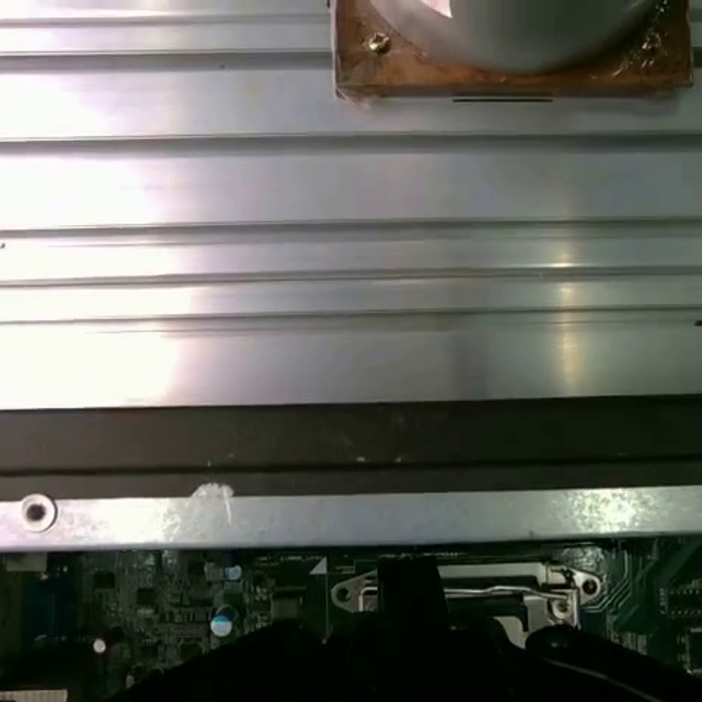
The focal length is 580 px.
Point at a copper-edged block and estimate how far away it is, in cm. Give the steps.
Pixel: (509, 66)
Edges: (332, 50), (691, 50)
Apparent span = 691 - 332 = 359 px
Real span ≈ 15.7 cm
Distance = focal length * real span / apparent span = 580 * 15.7 / 359 = 25.4 cm
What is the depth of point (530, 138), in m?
0.257
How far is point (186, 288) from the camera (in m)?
0.250
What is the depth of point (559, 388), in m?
0.252
